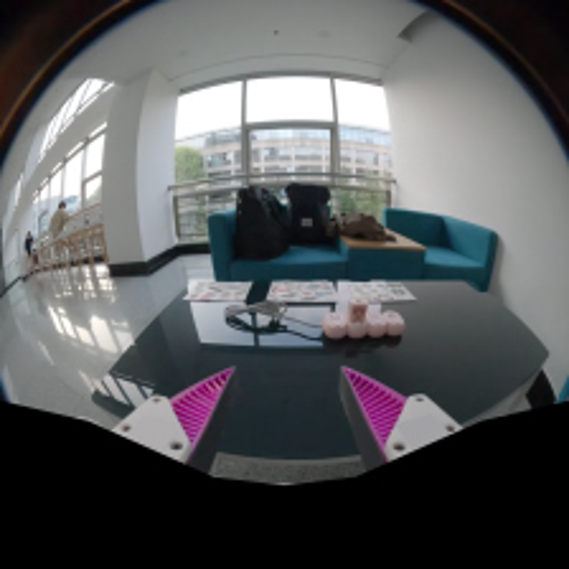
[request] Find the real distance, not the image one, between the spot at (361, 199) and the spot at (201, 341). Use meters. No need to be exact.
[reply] roughly 3.1 m
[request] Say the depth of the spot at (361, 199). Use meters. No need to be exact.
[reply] I'd say 2.9 m.
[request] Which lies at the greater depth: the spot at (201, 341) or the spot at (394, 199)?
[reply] Probably the spot at (394, 199).
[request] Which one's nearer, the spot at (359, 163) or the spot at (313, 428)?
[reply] The spot at (313, 428) is nearer the lens.
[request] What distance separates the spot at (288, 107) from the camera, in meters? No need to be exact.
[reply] Close to 2.5 m.
